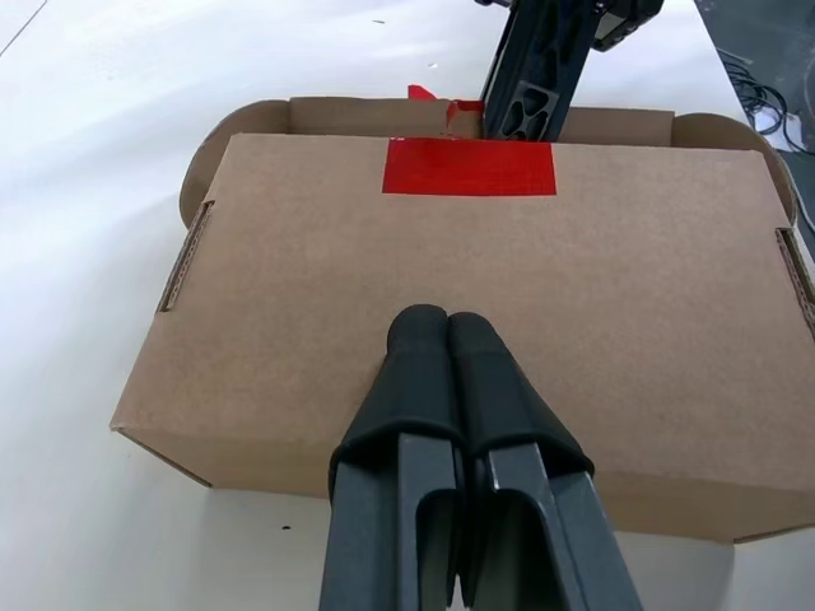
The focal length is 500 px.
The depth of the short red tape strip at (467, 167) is 13.0 centimeters.
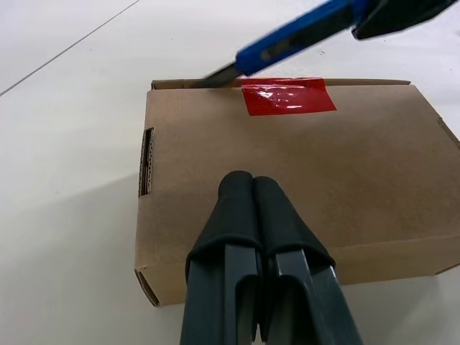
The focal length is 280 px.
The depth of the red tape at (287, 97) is 14.4 centimeters.
